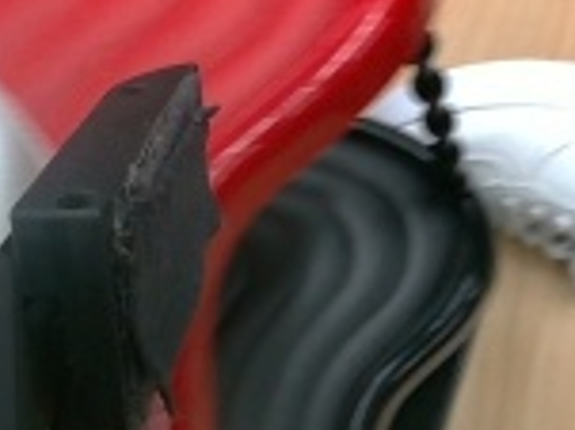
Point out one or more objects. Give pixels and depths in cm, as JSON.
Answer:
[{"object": "white shoe", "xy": [535, 146], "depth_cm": 43.1}]

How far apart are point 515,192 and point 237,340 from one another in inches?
6.65

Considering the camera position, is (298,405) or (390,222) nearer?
(298,405)

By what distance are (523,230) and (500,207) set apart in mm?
22

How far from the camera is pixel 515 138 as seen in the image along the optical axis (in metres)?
0.435

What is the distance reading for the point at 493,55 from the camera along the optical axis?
56.2 centimetres

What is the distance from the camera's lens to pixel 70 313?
3.15 inches

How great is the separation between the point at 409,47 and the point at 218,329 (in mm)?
219

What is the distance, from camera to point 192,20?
231 millimetres

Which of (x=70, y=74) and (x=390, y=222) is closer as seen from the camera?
(x=70, y=74)

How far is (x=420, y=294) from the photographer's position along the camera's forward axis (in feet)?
1.323

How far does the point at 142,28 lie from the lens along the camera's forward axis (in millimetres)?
232

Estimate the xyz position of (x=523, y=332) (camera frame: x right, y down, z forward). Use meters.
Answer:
(0.140, 0.069, 0.484)

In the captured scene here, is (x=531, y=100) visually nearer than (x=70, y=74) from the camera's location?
No

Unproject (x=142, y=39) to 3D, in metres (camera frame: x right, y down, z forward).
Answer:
(-0.040, -0.049, 0.231)

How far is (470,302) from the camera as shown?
39.2 cm

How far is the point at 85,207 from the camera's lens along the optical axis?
78 millimetres
